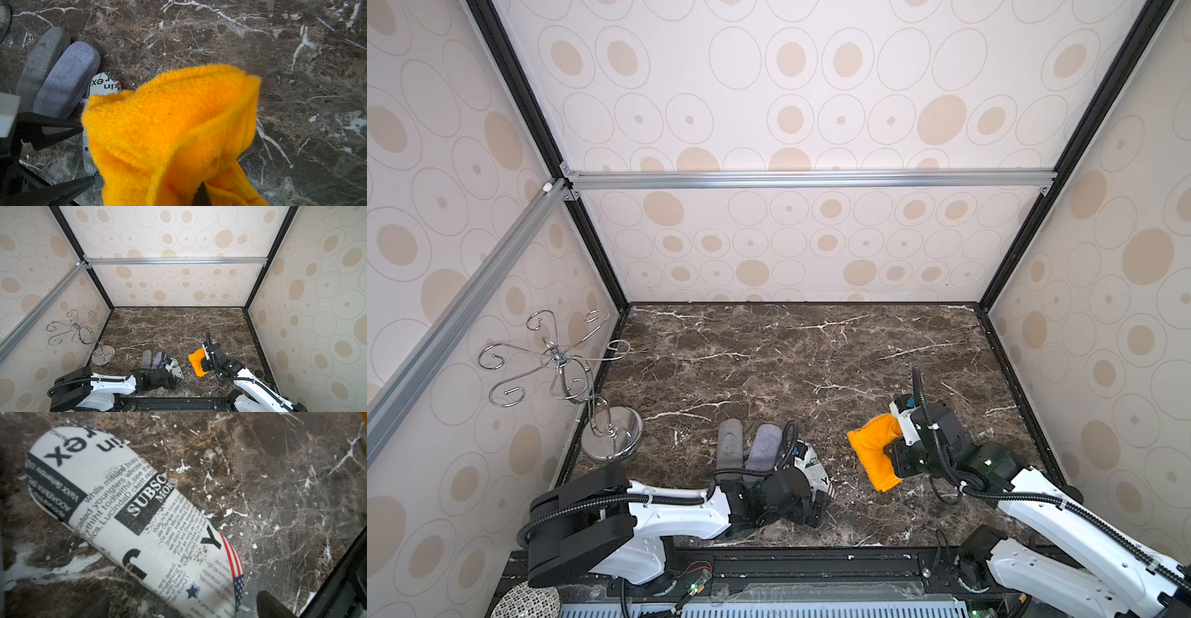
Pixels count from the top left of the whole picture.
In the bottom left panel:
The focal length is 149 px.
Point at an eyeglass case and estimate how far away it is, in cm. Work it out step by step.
Position in the image: (132, 521)
Endpoints: (36, 441), (242, 596)
Size in the image = √((242 - 36)² + (596 - 441)²) = 258 px
Actual size ≈ 15.3 cm
Depth = focal length × actual size / size in the image = 149 × 15.3 / 258 = 8.8 cm
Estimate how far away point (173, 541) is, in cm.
8.8
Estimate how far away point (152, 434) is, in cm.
13.7
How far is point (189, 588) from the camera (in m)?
0.086
